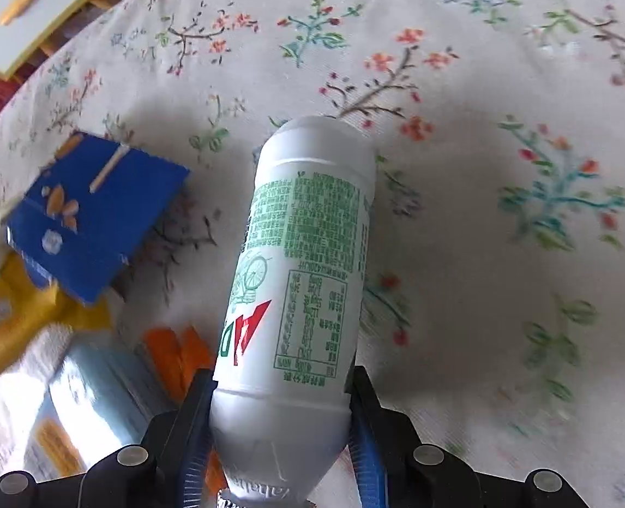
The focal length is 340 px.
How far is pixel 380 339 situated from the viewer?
5.18 inches

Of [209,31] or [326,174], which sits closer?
[326,174]

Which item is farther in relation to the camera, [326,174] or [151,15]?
[151,15]

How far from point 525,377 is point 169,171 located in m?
0.174

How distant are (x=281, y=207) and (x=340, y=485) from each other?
10.7 centimetres

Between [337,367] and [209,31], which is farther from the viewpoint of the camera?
[209,31]

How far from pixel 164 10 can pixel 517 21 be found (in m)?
0.247

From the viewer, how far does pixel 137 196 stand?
15.9 centimetres

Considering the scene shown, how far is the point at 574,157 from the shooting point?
11.3 centimetres

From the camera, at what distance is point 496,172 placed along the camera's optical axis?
12.6cm

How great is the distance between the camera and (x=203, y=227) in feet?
0.577

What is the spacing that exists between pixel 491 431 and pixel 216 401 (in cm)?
9.3

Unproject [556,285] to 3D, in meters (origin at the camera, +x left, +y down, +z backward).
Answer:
(-0.086, 0.010, -0.110)

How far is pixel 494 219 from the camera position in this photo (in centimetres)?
12.3

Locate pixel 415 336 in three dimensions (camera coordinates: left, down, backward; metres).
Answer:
(-0.037, 0.029, -0.127)

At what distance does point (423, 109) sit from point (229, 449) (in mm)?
142

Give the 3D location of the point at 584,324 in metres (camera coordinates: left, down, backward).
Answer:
(-0.096, 0.023, -0.102)

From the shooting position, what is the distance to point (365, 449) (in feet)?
0.261

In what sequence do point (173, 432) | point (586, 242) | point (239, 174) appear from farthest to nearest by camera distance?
point (239, 174) > point (586, 242) > point (173, 432)

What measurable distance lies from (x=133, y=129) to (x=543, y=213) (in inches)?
9.24

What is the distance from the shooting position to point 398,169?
14.2cm

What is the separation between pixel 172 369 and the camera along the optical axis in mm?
146

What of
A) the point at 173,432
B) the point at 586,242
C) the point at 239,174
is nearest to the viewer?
the point at 173,432
